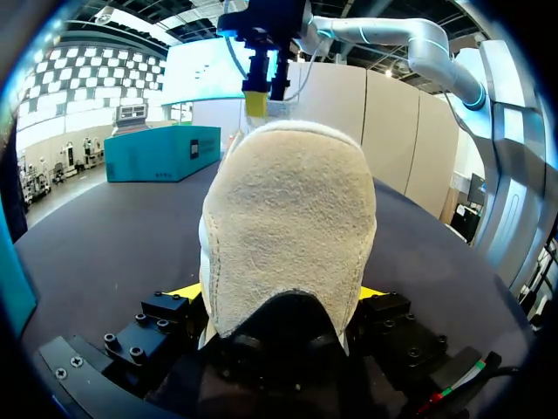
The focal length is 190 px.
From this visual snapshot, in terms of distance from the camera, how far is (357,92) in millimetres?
1691

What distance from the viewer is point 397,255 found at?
0.643 ft

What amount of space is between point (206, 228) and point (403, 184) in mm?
2676

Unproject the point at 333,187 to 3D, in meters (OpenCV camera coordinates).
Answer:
(0.020, -0.009, 0.063)

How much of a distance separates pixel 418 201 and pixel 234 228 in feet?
9.528

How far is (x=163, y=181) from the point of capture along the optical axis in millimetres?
399

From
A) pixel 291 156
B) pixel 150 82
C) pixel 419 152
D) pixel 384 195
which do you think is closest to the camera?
pixel 291 156

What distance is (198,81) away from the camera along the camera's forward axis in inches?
46.28

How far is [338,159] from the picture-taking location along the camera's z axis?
0.062 m

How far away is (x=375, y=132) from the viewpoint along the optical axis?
1856 millimetres

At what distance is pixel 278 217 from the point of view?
0.064 m

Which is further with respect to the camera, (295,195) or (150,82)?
(150,82)

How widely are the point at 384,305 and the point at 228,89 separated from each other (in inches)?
64.92

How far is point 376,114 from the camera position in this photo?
176.1cm

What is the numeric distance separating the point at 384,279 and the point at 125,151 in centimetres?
61.0

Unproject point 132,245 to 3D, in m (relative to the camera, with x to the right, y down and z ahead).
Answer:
(-0.172, 0.038, 0.169)

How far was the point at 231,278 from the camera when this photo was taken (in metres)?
0.065

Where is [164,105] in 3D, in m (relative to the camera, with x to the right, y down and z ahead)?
(-1.025, -0.986, 1.229)

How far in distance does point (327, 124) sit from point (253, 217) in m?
2.243

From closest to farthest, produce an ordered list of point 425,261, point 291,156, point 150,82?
1. point 291,156
2. point 425,261
3. point 150,82

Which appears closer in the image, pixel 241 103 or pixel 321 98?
pixel 321 98

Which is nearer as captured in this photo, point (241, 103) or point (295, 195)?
point (295, 195)

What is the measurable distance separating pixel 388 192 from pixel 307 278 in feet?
1.765
